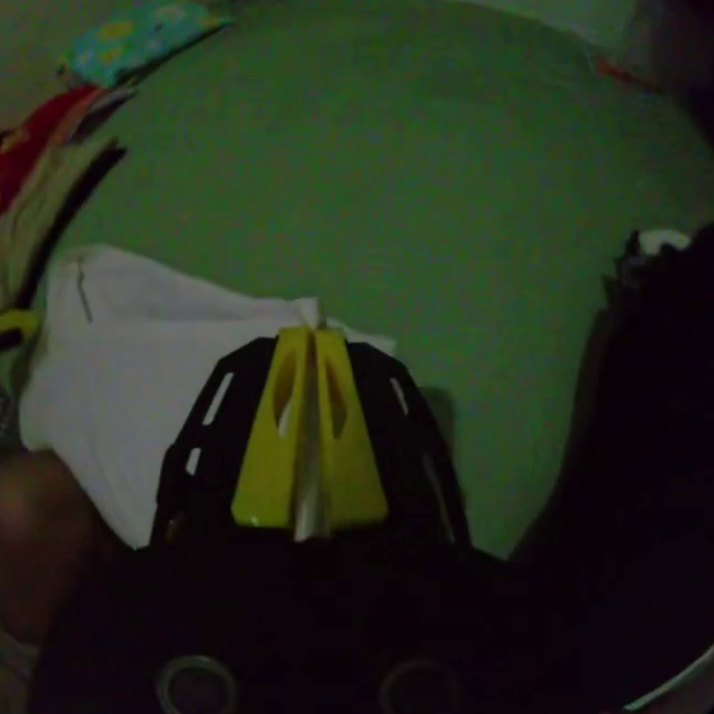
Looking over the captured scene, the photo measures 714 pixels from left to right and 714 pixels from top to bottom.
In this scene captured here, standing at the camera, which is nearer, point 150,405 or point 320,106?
point 150,405

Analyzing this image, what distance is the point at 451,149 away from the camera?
30.1 centimetres

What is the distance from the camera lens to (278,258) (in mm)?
271

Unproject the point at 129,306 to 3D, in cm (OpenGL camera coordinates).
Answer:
(-24.1, 5.3, -26.8)

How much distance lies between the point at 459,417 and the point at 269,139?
394 millimetres

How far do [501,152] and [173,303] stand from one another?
0.402m

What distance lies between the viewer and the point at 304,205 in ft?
0.946

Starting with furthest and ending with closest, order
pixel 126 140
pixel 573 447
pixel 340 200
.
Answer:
pixel 126 140
pixel 340 200
pixel 573 447

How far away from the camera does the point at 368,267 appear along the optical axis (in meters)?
0.261

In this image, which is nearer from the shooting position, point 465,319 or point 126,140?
point 465,319

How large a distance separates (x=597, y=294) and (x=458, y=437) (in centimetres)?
19.2

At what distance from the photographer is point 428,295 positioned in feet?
0.818

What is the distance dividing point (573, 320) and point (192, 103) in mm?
688

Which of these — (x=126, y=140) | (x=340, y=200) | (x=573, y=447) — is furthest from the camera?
(x=126, y=140)

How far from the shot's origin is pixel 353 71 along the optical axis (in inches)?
15.11

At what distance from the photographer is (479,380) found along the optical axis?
22.7 centimetres

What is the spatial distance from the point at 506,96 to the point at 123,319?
606mm

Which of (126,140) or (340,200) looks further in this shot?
(126,140)

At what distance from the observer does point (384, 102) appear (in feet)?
1.124

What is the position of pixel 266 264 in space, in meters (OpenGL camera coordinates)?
(-0.083, 0.086, -0.270)

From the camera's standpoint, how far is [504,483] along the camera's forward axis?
0.205 metres

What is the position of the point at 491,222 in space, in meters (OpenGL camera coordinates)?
(0.132, 0.126, -0.267)

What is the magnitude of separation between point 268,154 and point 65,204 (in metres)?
0.373
